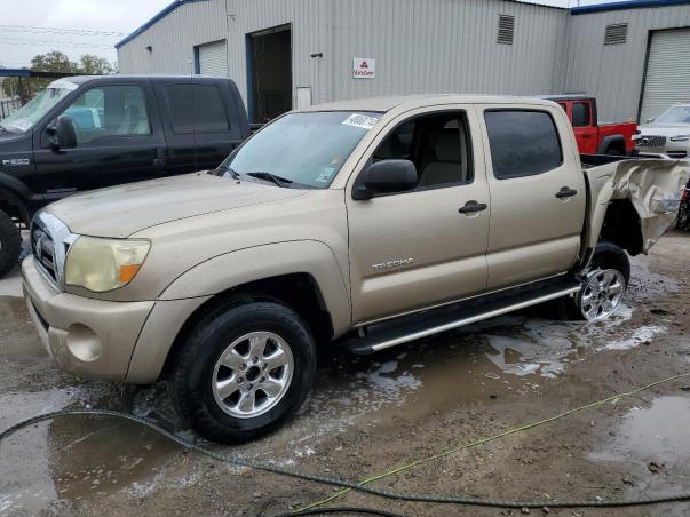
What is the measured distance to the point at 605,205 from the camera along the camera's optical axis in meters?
4.67

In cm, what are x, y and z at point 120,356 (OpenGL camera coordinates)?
(-105, -46, -282)

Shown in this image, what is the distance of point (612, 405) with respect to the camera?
145 inches

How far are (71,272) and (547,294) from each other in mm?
3234

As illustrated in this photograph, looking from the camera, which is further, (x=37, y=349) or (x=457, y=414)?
(x=37, y=349)

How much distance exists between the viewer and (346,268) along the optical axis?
3.32m

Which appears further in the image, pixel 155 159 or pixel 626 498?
pixel 155 159

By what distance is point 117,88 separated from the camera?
619 centimetres

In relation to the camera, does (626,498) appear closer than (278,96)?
Yes

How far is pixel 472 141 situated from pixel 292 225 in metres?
1.50

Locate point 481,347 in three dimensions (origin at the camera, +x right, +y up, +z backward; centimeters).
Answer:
(103, -67, -456)

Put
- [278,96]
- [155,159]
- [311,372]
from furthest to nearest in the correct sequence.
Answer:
[278,96]
[155,159]
[311,372]

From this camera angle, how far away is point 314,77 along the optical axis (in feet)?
54.4

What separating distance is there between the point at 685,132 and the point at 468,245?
13.2 metres

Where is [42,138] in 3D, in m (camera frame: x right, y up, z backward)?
(-2.98, 1.18, -5.94)

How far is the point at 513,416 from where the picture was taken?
140 inches

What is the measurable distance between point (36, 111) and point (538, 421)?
5696 mm

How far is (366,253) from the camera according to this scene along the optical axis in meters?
3.39

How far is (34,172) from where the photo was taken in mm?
5919

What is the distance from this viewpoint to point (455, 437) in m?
3.32

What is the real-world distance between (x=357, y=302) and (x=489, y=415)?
1051 millimetres

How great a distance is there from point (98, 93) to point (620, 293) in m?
5.37

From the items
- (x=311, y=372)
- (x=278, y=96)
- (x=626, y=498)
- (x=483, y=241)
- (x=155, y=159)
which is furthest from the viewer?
(x=278, y=96)
